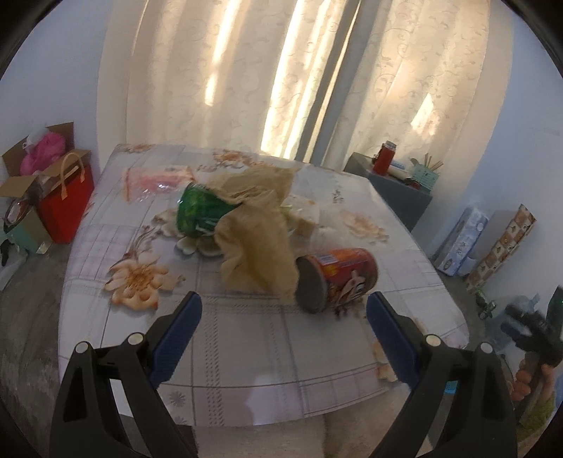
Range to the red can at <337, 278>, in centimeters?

about 20.5cm

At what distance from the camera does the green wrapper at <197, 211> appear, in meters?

about 0.239m

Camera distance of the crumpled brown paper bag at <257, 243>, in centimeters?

about 21.1cm

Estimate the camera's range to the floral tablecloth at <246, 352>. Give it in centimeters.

about 18.0cm

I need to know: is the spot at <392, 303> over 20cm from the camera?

yes

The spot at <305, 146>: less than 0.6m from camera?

no

